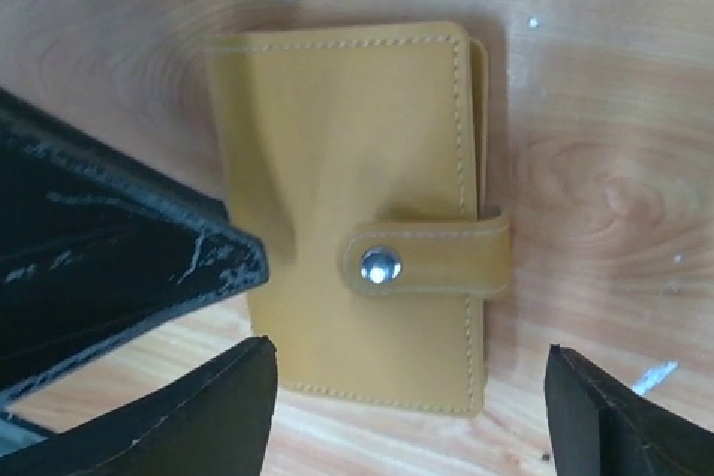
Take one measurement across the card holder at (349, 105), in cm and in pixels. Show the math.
Physical span ~ 10.2 cm
Opposite edges: (342, 28), (392, 405)
Span in pixels = sqrt((392 - 342)**2 + (405 - 28)**2) = 380 px
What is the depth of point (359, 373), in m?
0.185
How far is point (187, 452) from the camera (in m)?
0.097
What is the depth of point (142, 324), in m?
0.149
